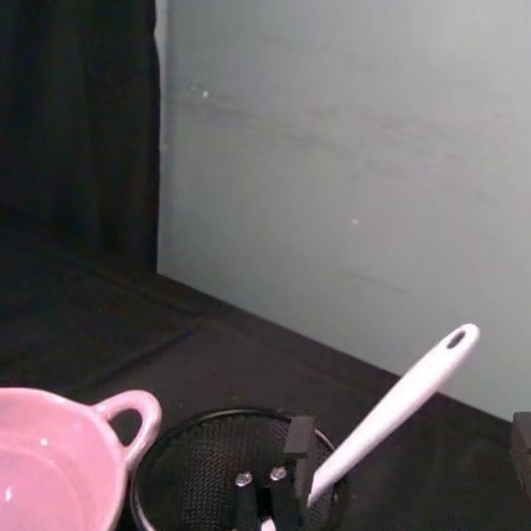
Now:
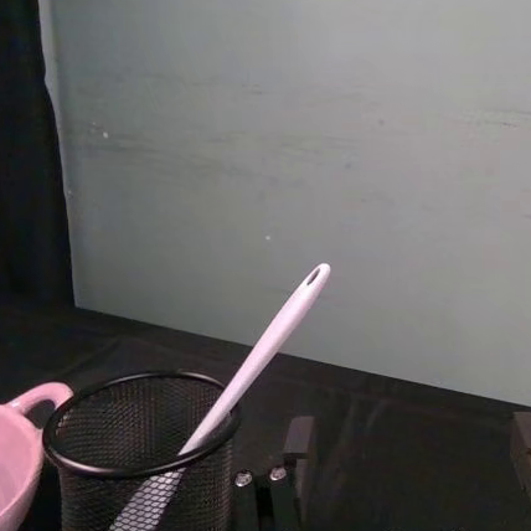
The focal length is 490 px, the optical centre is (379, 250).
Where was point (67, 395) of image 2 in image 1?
[155, 412]
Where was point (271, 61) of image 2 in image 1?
[385, 35]
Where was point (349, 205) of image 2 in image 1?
[446, 200]
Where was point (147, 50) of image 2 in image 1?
[257, 10]
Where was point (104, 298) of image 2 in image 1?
[185, 256]
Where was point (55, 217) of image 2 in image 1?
[148, 171]
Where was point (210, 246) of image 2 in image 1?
[294, 221]
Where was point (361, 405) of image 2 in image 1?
[451, 443]
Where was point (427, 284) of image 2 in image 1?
[518, 297]
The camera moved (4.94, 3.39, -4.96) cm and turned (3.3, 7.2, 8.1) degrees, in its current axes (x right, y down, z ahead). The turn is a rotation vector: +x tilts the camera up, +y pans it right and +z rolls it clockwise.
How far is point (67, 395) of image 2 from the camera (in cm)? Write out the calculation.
Match in image 1: (155, 412)
Lens distortion: small
With the camera's turn undone = (155, 412) rotated by (-3.3, -7.2, -8.1) degrees = (100, 494)
Disparity in y = 494 − 395 = 99 px
Pixels from centre = 494 − 250 = 244 px
Depth = (focal length × move down − pixels from centre × move ahead) / disparity = (490 × 3.39 − 244 × (-4.96)) / 99 = (1661.1 − (-1210.24)) / 99 = 2871.34 / 99 = 29.0 cm
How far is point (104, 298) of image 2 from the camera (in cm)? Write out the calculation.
Match in image 1: (185, 256)
Lens distortion: small
With the camera's turn undone = (185, 256) rotated by (-3.3, -7.2, -8.1) degrees = (114, 319)
Disparity in y = 319 − 298 = 21 px
Pixels from centre = 319 − 250 = 69 px
Depth = (focal length × move down − pixels from centre × move ahead) / disparity = (490 × 3.39 − 69 × (-4.96)) / 21 = (1661.1 − (-342.24)) / 21 = 2003.34 / 21 = 95.4 cm
